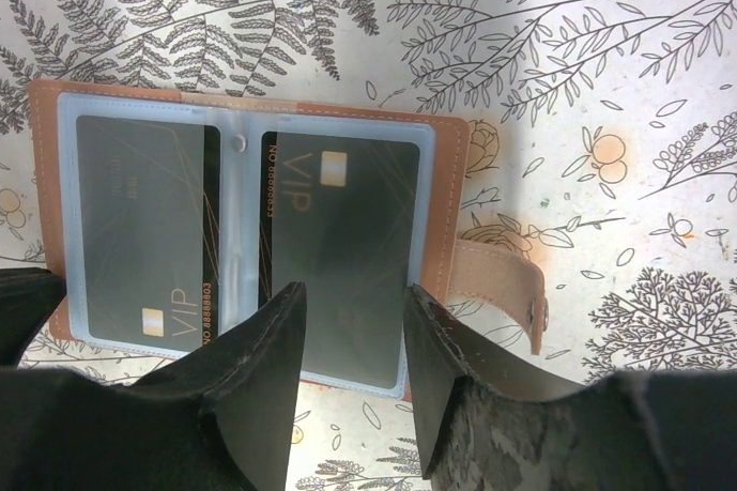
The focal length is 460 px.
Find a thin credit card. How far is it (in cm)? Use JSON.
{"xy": [337, 181], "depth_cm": 15.2}
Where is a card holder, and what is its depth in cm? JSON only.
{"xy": [246, 126], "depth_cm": 15.3}
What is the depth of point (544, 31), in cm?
14.7
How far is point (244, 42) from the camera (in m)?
0.160
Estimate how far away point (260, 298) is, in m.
0.168
